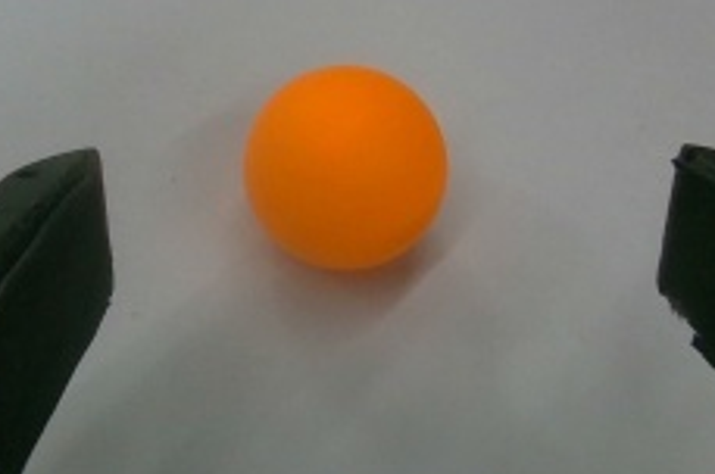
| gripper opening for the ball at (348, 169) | 0.038 metres |
